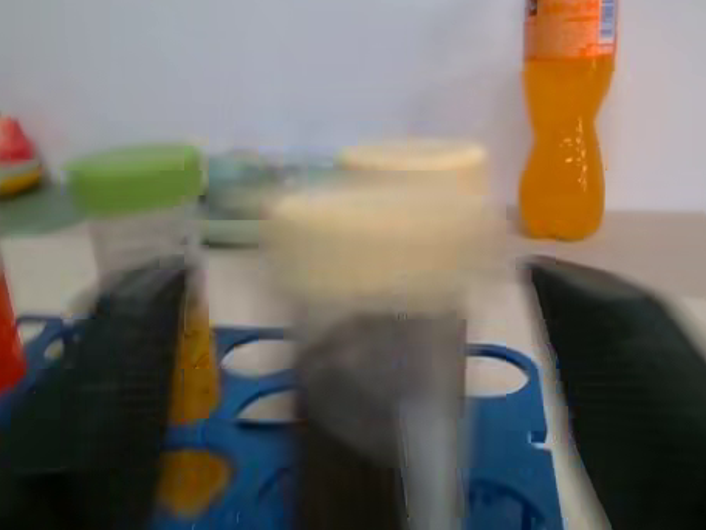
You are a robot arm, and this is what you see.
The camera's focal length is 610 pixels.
Which is more close to camera, the spot at pixel (686, 354) or the blue rack at pixel (510, 526)? the spot at pixel (686, 354)
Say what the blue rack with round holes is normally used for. Holding tubes upright
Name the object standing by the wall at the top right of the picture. A bottle of orange drink
Please compute the straight-line distance between the spot at pixel (383, 121) and the blue rack at pixel (510, 526). around 47.4 cm
How much farther off is the spot at pixel (383, 121) than the spot at pixel (341, 309)? around 48.5 cm
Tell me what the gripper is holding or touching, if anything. The gripper doesn't appear to be holding anything, as there are gaps between its open fingers and the container between them.
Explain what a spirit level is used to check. A spirit level is used to check whether a surface is perfectly horizontal or vertical.
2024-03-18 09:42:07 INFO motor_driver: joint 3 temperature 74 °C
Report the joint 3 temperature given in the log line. The joint 3 temperature is 74 °C.
